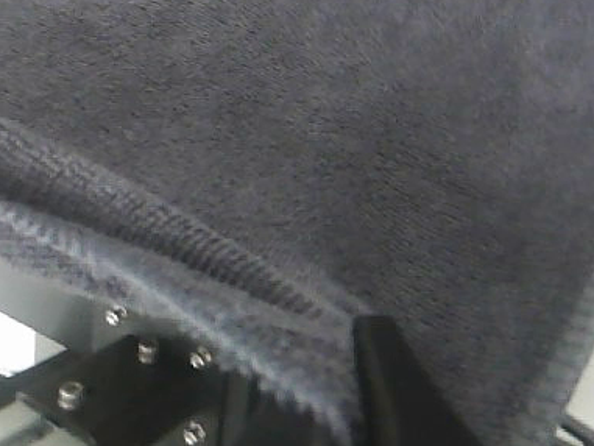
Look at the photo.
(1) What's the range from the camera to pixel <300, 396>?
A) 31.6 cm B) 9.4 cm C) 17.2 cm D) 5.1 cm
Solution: B
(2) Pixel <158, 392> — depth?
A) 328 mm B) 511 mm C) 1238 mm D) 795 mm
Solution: A
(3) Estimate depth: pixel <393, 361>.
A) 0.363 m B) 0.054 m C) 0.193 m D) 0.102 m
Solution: D
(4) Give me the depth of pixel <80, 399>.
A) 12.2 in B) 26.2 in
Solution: A
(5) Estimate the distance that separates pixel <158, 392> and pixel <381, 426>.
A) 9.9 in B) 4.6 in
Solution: A
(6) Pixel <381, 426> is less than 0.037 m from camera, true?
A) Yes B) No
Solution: B
